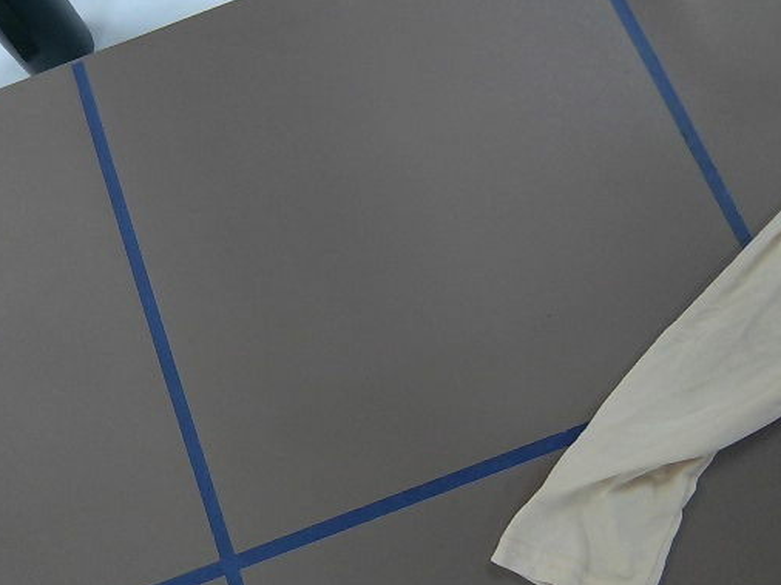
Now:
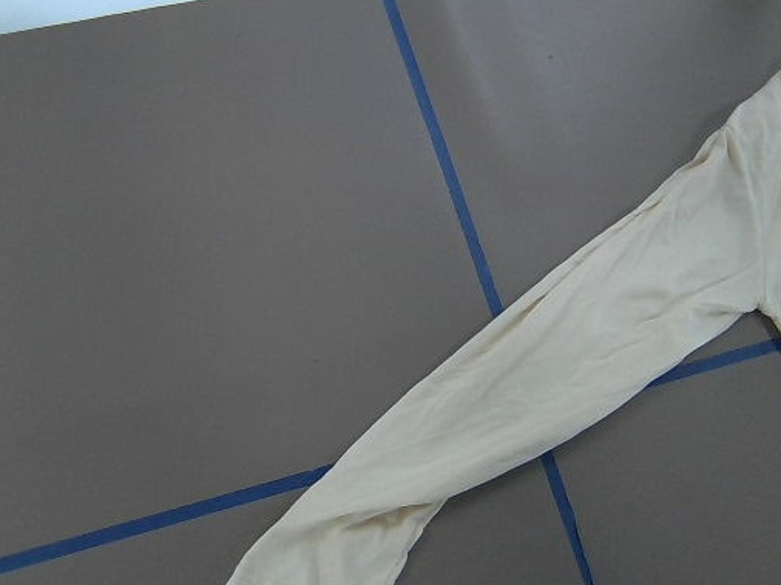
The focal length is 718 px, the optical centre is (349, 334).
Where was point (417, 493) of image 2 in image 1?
[685, 447]
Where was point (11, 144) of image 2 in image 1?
[206, 131]
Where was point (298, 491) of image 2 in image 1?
[554, 455]
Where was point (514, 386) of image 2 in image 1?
[778, 319]
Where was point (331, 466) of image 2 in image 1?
[585, 426]
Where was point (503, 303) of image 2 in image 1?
[751, 228]
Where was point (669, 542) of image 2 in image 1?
out of view
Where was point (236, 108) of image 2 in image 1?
[425, 59]
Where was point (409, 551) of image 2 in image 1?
[684, 508]
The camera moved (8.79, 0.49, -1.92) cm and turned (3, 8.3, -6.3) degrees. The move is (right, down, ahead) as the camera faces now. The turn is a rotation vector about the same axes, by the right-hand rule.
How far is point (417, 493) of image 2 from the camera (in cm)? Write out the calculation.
In image 1: (685, 447)
Lens distortion: small
Corrected for the turn = (685, 447) rotated by (-3, -8.3, 6.3) degrees = (553, 508)
Shift in x = 553 - 417 = 136 px
Pixels from centre = 553 - 349 = 204 px
Depth = (focal length * move right - pixels from centre * move ahead) / shift = (718 * 8.79 - 204 * (-1.92)) / 136 = (6311.22 - (-391.68)) / 136 = 6702.9 / 136 = 49.3 cm
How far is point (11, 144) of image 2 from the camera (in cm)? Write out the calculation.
In image 1: (206, 131)
Lens distortion: small
Corrected for the turn = (206, 131) rotated by (-3, -8.3, 6.3) degrees = (119, 144)
Shift in x = 119 - 11 = 108 px
Pixels from centre = 119 - 349 = -230 px
Depth = (focal length * move right - pixels from centre * move ahead) / shift = (718 * 8.79 - (-230) * (-1.92)) / 108 = (6311.22 - 441.6) / 108 = 5869.62 / 108 = 54.3 cm
